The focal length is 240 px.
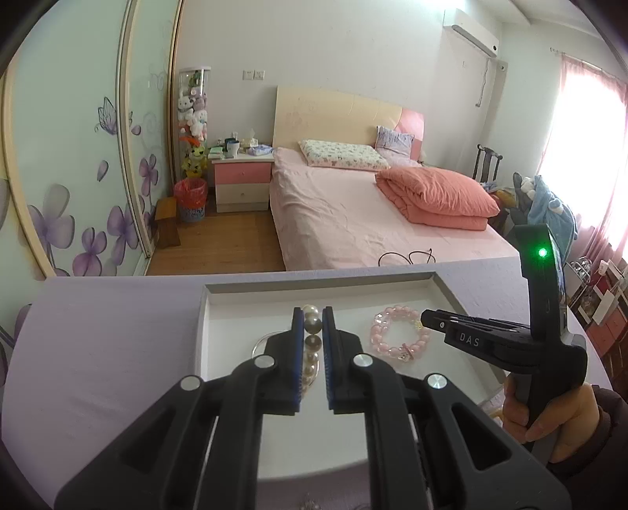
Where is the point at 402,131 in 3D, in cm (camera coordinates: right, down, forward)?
(88.2, -122.4, 202.0)

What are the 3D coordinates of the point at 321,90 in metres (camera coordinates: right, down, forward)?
(0.069, -1.373, 1.659)

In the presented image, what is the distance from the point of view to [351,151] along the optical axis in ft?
5.79

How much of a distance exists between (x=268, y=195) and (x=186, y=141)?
2.690 feet

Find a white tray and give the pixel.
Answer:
(201,334)

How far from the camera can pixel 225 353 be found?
0.23 meters

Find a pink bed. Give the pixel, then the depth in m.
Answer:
(352, 219), 1.127 m

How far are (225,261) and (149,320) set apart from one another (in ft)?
4.01

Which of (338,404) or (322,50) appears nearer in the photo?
(338,404)

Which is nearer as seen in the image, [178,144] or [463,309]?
[463,309]

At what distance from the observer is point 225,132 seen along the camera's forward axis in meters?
1.72

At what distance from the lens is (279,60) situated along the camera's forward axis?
1.45 metres

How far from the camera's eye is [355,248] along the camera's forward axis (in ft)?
3.08

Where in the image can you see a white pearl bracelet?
(312, 342)

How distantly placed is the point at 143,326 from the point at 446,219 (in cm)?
137.5

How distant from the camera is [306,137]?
1879mm

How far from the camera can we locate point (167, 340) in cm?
22.2

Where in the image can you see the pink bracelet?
(395, 312)

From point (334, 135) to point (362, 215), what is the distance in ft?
3.76

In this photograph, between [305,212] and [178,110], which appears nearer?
[305,212]

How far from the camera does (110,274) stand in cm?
83.3
